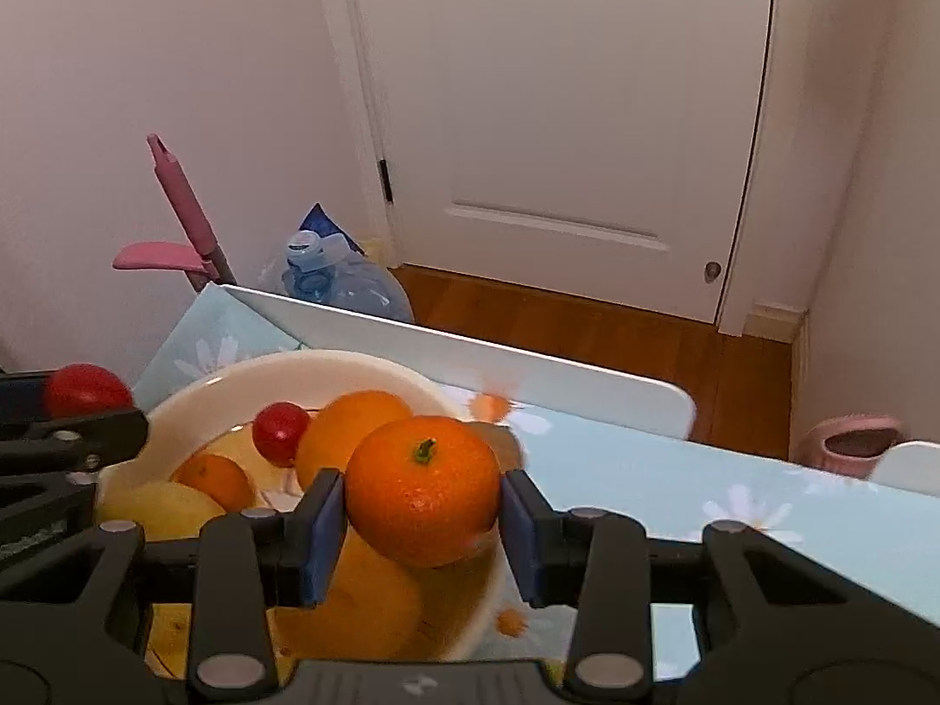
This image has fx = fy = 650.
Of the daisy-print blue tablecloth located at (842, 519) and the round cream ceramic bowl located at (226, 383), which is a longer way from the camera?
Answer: the round cream ceramic bowl
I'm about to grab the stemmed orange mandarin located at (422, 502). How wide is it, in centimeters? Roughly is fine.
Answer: 3 cm
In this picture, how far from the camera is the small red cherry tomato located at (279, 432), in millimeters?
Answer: 306 mm
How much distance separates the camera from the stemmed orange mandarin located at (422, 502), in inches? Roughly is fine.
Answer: 5 in
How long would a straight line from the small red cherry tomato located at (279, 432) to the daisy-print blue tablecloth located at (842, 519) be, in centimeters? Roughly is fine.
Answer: 28 cm
